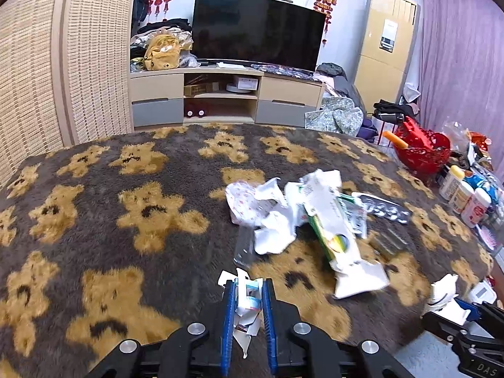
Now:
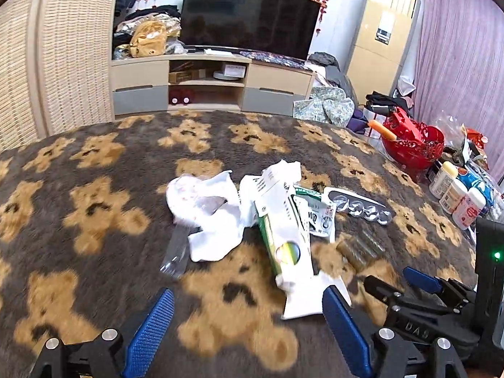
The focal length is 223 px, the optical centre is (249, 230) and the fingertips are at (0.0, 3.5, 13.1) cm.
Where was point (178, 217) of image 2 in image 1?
[237, 218]
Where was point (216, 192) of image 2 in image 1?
[268, 196]
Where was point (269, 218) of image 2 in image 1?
[319, 217]
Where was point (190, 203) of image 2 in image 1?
[246, 205]
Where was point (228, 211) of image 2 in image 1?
[280, 212]
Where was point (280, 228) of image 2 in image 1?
[330, 225]
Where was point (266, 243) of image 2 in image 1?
[319, 237]
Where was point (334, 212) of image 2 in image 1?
[365, 213]
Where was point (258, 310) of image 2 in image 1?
[315, 293]
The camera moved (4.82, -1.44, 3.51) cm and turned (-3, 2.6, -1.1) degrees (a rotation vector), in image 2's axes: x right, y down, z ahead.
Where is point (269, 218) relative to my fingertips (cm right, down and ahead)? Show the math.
Same point in image 1: (319, 217)
Lens distortion: small
Corrected for the turn = (319, 217) rotated by (3, -2.6, 1.1) degrees = (309, 207)
Parallax in x = 309 - 269 = 40 px
Pixels from centre = 309 - 249 = 60 px
Depth = (focal length × move right - pixels from centre × move ahead) / parallax = (223 × 4.82 - 60 × 3.51) / 40 = (1074.86 - 210.6) / 40 = 864.26 / 40 = 21.6 cm
Right of the camera = (x - centre x) × depth / focal length = (269 - 249) × 21.6 / 223 = 1.9 cm
Down from the camera = (y - centre y) × depth / focal length = (218 - 230) × 21.6 / 223 = -1.2 cm
From the fingertips = (right, down, depth) - fingertips = (1.9, -1.2, 21.6) - (0.0, 3.5, 13.1) = (1.9, -4.7, 8.5) cm
Between the fingers? no
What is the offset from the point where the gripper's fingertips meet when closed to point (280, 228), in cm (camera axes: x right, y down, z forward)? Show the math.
Same point in image 1: (330, 225)
Lens distortion: too large to triangulate
Estimated depth ≈ 19.3 cm
Right of the camera = (x - centre x) × depth / focal length = (280 - 249) × 19.3 / 223 = 2.7 cm
Down from the camera = (y - centre y) × depth / focal length = (228 - 230) × 19.3 / 223 = -0.2 cm
From the fingertips = (right, down, depth) - fingertips = (2.7, -0.2, 19.3) - (0.0, 3.5, 13.1) = (2.7, -3.7, 6.2) cm
Between the fingers? no
